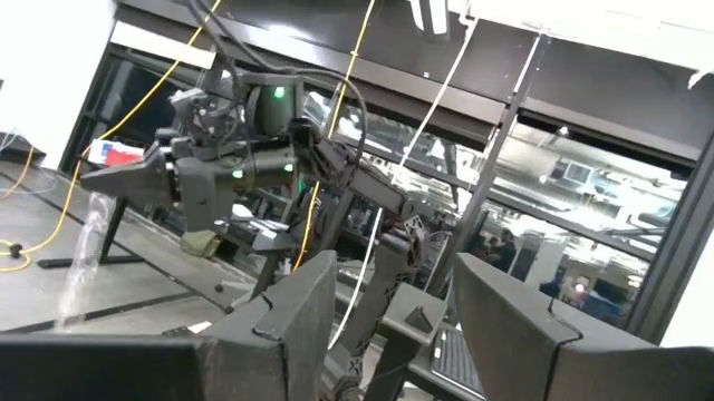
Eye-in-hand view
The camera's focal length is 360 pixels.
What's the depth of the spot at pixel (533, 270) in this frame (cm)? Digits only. 320.0
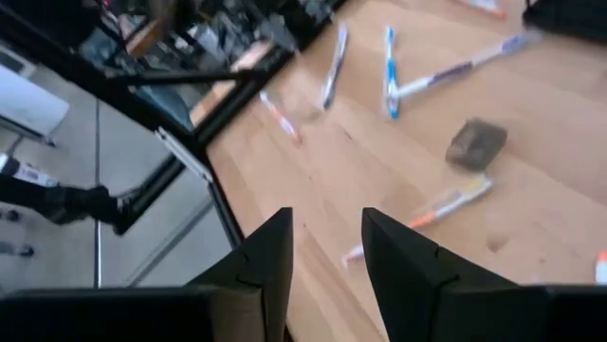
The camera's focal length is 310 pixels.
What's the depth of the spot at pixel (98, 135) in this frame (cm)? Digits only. 395.6
